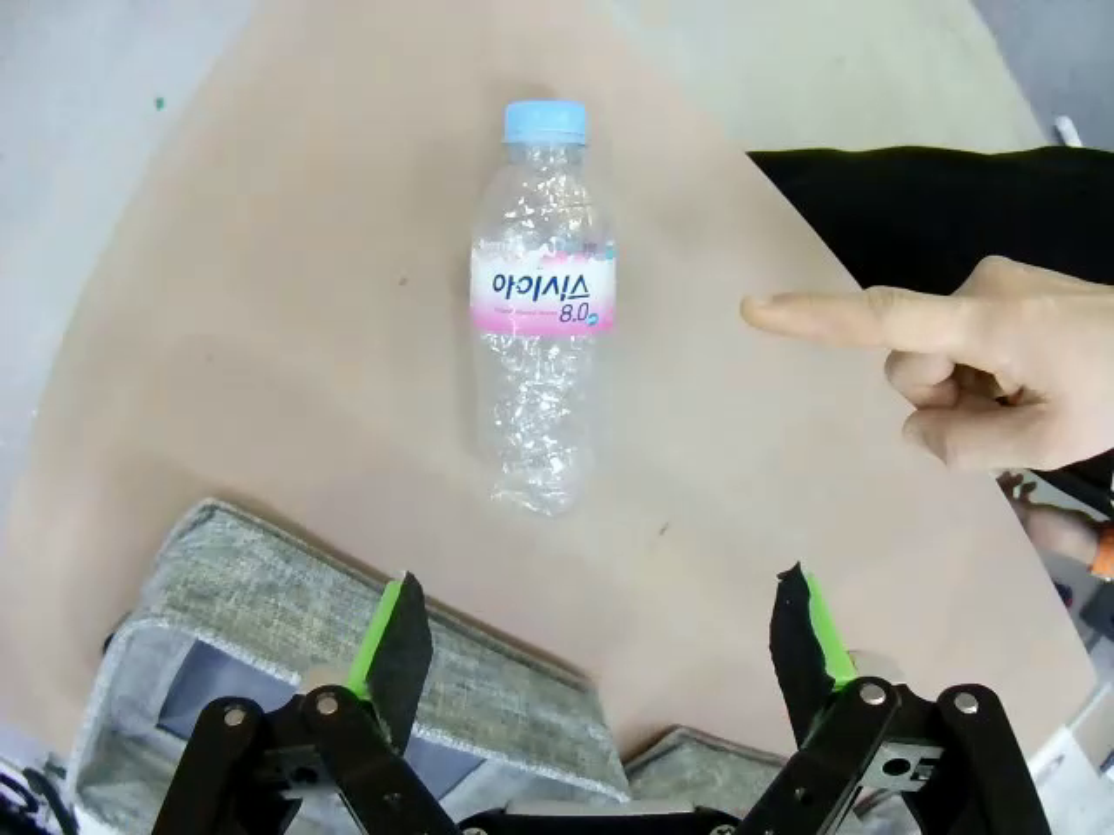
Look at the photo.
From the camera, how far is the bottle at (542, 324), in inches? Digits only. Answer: 9.2
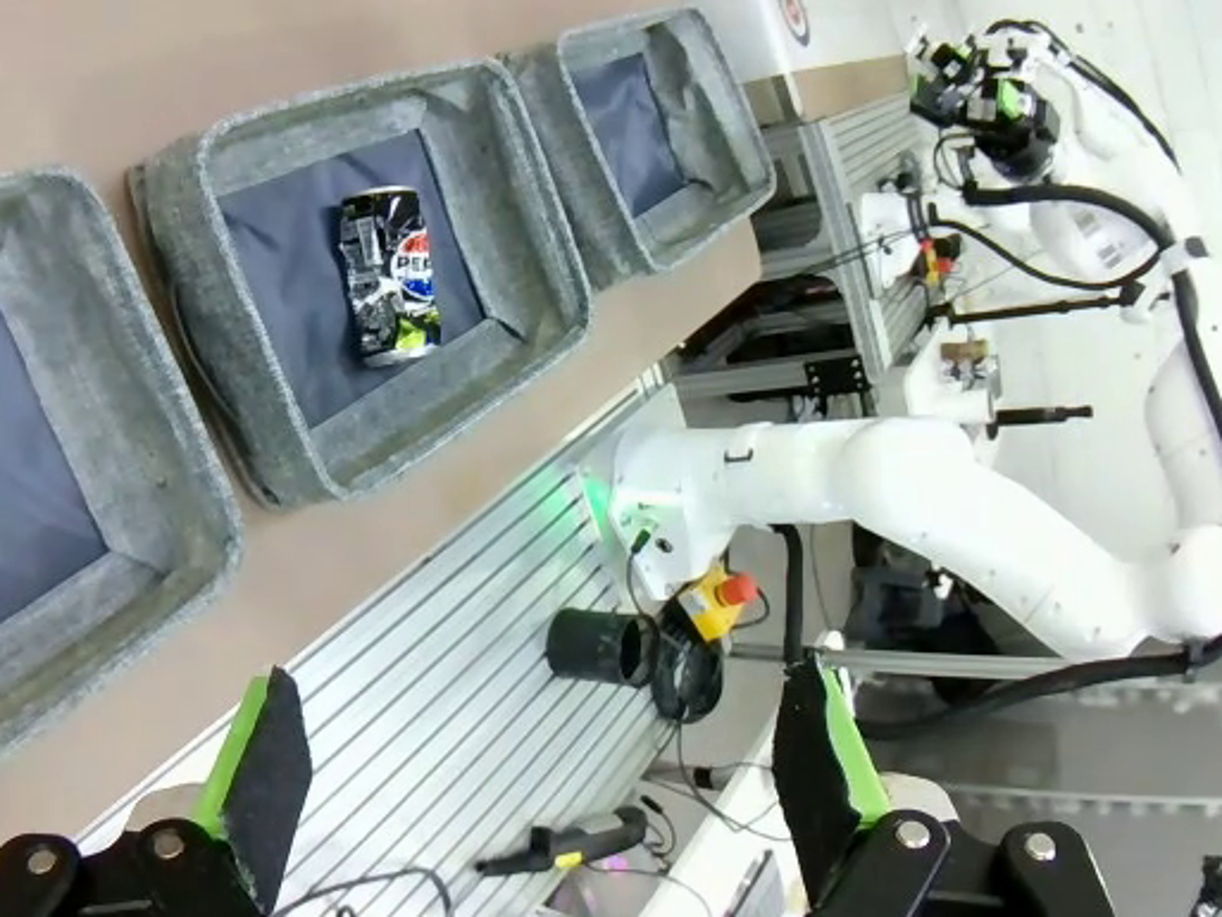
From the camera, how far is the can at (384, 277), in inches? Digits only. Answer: 21.5
